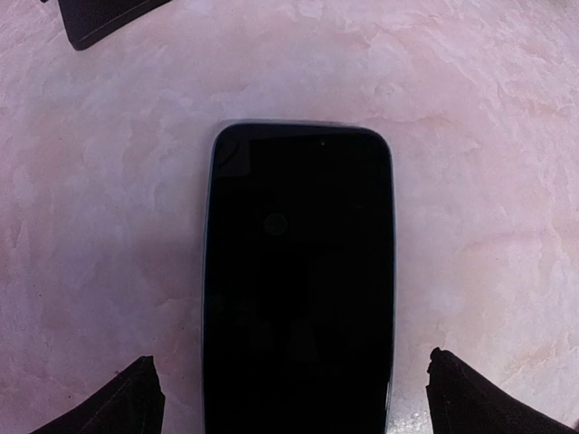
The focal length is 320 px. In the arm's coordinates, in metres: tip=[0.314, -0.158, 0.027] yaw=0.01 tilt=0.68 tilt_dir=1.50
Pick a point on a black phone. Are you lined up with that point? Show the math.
Black phone: at (298, 291)
Where the gripper would land if lowered straight down: (291, 365)
Offset right in the image ≈ 0.002 m
Offset up in the image ≈ 0.028 m
Image right, in the arm's axes = (cos(yaw), sin(yaw)) = (cos(0.01), sin(0.01)) = (1.000, 0.010)
Image up, in the arm's axes = (-sin(yaw), cos(yaw)) = (-0.010, 1.000)
Move = offset right × image right + offset up × image up = 0.002 × (1.000, 0.010) + 0.028 × (-0.010, 1.000) = (0.002, 0.028) m
Goal = tip + move = (0.314, -0.158) + (0.002, 0.028) = (0.316, -0.130) m
Length of the move = √(0.002² + 0.028²) = 0.028 m
Lined up (within 0.02 m)? 0.028 ≥ 0.02, so no
